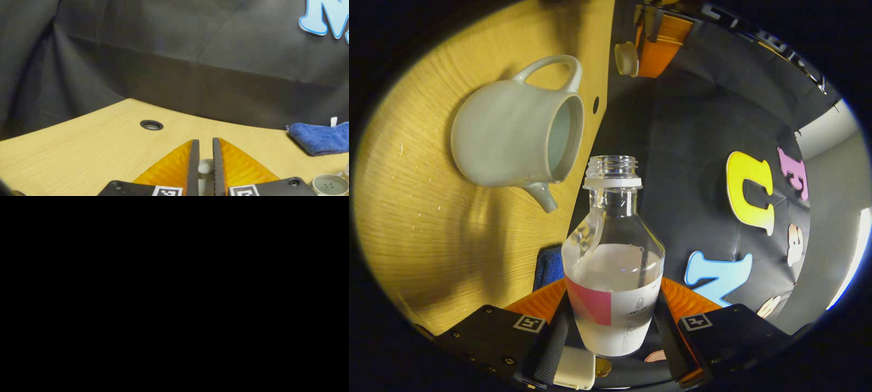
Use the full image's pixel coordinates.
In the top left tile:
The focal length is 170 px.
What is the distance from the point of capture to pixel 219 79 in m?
0.49

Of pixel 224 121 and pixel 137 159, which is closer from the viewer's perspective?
pixel 137 159

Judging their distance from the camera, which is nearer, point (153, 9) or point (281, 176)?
point (281, 176)

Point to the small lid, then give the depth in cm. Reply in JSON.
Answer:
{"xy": [205, 169], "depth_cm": 10.9}

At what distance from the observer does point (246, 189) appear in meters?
0.07

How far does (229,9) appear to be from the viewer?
0.43 metres

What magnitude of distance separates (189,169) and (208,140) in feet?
1.05

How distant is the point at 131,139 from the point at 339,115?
2.339 feet

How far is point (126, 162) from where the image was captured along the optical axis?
0.875 ft

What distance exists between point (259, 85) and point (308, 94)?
7.44 inches

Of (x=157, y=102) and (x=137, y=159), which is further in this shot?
(x=157, y=102)

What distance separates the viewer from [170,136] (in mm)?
395

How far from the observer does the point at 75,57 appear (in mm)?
546

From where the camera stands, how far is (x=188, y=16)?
456 mm

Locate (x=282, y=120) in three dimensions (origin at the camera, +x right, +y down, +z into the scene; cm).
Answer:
(36.1, 10.7, 49.2)

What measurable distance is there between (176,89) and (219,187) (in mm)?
472

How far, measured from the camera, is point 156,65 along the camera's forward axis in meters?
0.52

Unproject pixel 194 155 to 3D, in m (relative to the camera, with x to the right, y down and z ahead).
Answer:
(0.013, 0.050, 0.121)
